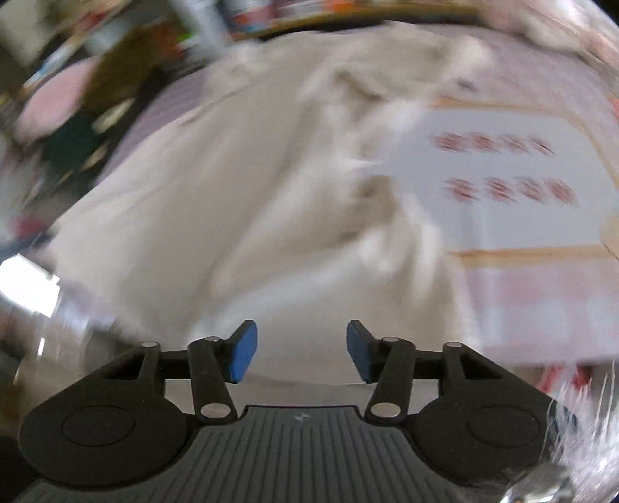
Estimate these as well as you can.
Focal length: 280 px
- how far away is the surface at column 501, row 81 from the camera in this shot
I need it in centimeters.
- Somewhere near 30.5 cm.
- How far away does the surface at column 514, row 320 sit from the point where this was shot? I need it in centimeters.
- Close to 18.2 cm.
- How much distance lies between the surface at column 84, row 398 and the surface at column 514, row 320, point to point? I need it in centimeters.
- My estimate is 26.3 cm.
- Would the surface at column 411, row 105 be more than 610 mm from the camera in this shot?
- No
